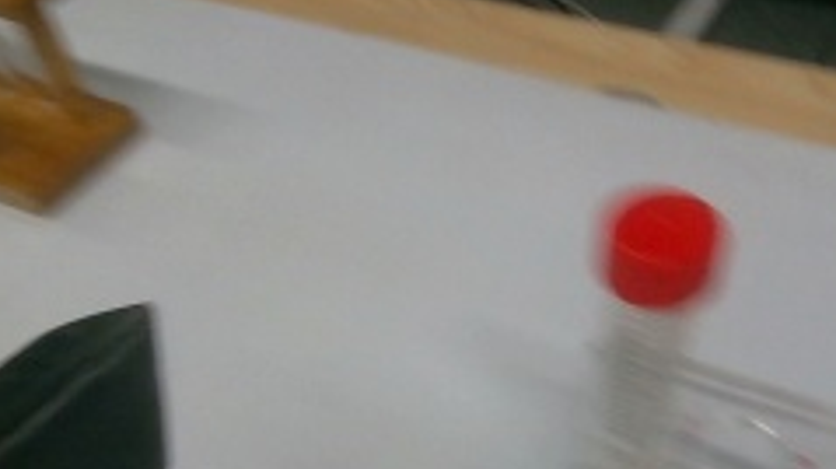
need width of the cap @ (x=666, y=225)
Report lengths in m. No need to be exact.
0.02 m.
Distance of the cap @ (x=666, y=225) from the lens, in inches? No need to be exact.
5 in.
